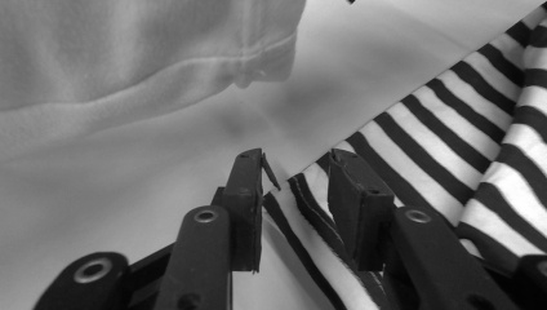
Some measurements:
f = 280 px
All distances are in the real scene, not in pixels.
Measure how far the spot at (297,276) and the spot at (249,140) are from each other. 0.068 meters.
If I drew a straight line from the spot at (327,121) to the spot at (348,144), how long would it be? 0.018 meters.
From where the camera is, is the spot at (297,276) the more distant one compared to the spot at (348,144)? No.
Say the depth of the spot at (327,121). 0.144 meters.
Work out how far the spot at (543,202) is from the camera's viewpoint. 0.106 meters.
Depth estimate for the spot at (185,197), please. 0.129 meters.
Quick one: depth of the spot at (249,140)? 0.142 meters.
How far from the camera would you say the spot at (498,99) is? 0.141 meters.
